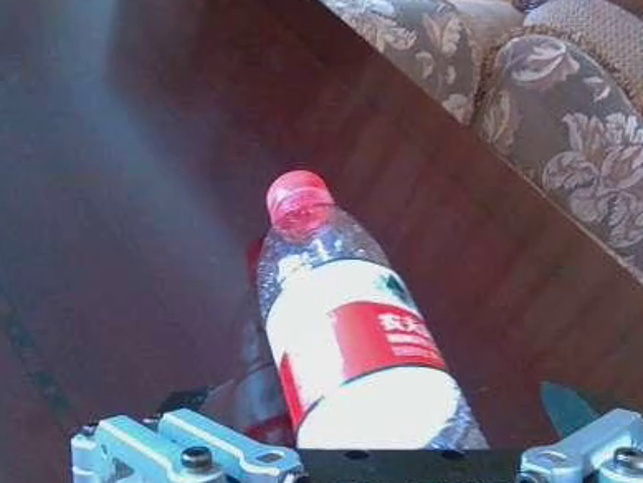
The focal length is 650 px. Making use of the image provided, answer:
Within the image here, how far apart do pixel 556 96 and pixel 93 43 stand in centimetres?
112.6

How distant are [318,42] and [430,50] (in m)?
0.832

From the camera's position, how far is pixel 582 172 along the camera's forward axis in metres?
1.314

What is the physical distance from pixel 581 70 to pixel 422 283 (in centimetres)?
114.5

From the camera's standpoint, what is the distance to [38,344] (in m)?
0.256

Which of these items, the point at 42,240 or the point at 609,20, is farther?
the point at 609,20

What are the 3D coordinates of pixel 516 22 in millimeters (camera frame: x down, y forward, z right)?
(-543, 1574, 484)

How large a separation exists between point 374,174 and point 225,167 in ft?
0.336

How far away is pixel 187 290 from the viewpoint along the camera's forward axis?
300mm

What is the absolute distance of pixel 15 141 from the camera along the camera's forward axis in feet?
1.090

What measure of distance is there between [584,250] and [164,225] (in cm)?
28.7

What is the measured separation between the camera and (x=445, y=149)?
479 mm

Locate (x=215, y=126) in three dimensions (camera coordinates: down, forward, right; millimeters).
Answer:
(-71, 402, -64)

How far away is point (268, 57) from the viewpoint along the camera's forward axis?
492 millimetres

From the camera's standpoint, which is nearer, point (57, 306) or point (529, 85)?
point (57, 306)

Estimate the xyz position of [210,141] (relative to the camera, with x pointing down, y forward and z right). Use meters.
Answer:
(-0.059, 0.388, -0.065)

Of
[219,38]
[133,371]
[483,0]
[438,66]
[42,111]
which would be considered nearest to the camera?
[133,371]

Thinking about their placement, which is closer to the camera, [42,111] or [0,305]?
[0,305]

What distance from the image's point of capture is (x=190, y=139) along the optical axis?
1.257ft

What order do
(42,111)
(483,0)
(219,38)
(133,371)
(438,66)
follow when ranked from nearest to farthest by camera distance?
(133,371), (42,111), (219,38), (438,66), (483,0)

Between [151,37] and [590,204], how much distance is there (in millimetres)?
1089

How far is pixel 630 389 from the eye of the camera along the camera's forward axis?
0.356 m

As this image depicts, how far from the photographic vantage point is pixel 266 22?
1.754 ft
